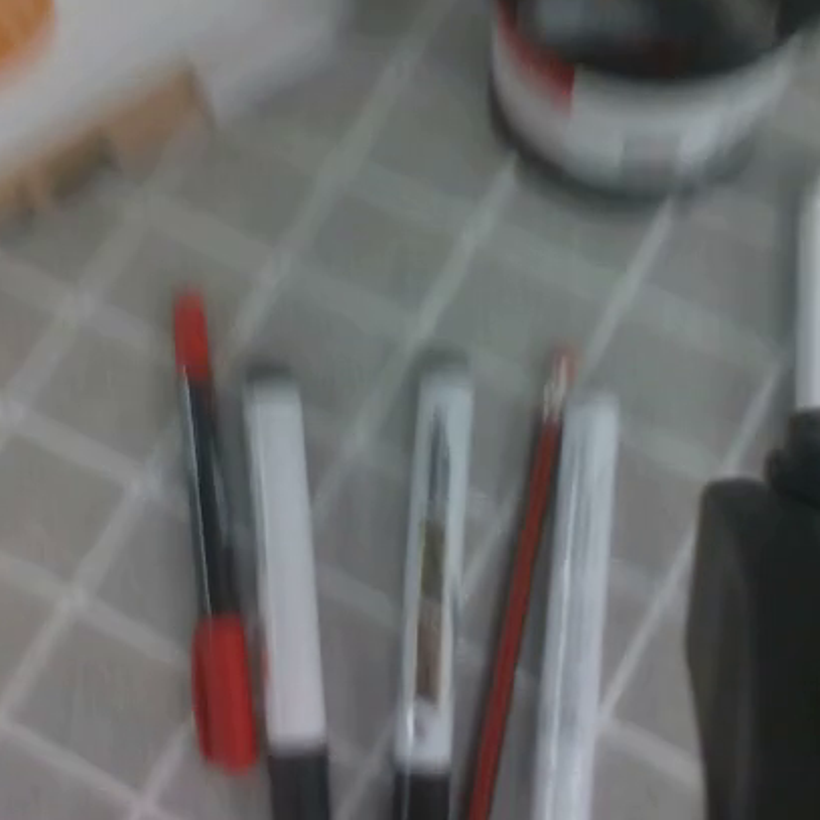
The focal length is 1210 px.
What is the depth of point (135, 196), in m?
0.379
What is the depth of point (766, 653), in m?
0.085
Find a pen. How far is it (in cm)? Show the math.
Pixel: (220, 657)
Edge pixels: (180, 295), (230, 770)
Size in pixels = sqrt((230 - 180)**2 + (770 - 295)**2) = 478 px
Actual size ~ 13.4 cm
Depth = focal length * actual size / size in pixels = 1210 * 13.4 / 478 = 33.9 cm
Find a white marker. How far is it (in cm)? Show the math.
Pixel: (444, 428)
Edge pixels: (403, 587), (458, 591)
Size in pixels = sqrt((458 - 403)**2 + (591 - 587)**2) = 55 px
Actual size ~ 1.5 cm
Depth = focal length * actual size / size in pixels = 1210 * 1.5 / 55 = 33.0 cm
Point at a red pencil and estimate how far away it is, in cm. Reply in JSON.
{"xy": [565, 365], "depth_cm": 34.8}
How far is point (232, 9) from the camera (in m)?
0.364
